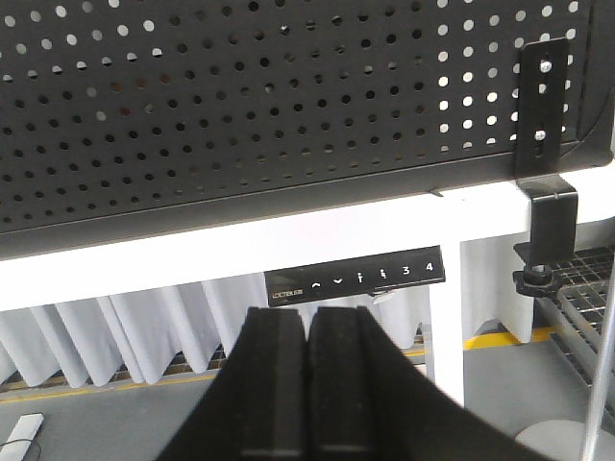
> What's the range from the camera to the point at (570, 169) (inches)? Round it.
Looks like 13in.
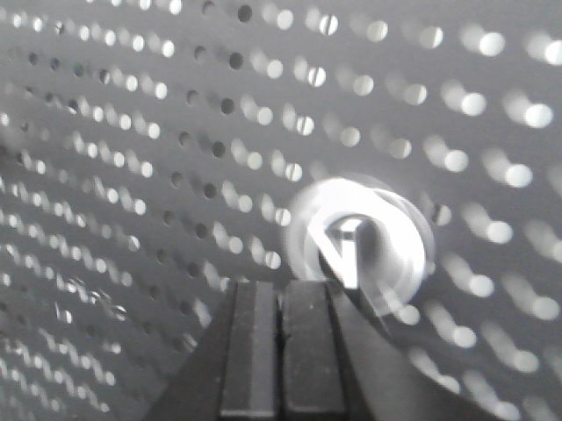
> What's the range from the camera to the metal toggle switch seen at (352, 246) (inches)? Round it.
Looks like 5in.
